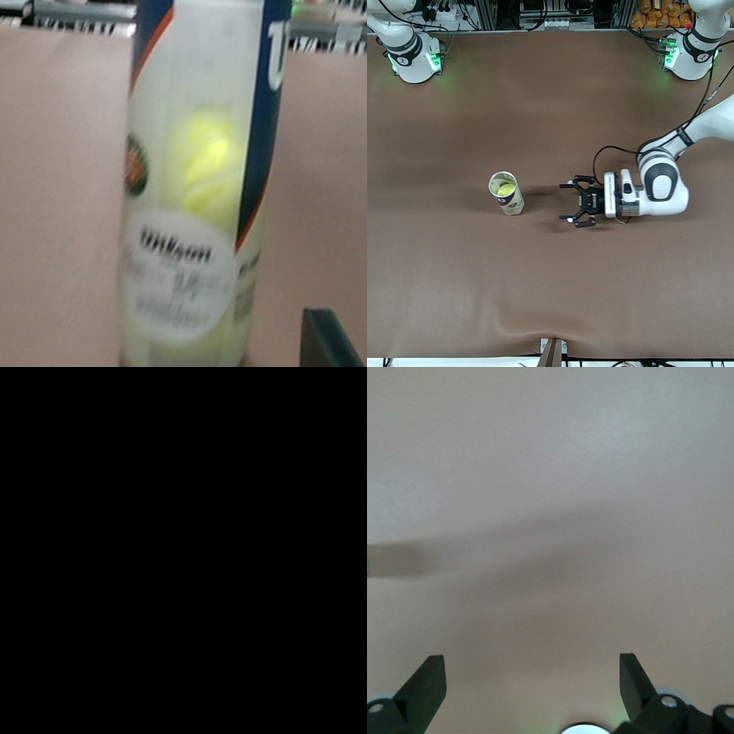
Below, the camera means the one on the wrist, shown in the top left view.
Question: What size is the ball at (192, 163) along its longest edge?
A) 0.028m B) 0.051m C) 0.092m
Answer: B)

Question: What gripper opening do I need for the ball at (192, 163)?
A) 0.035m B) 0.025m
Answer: A)

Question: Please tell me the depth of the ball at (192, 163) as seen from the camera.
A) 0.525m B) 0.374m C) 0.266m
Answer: C)

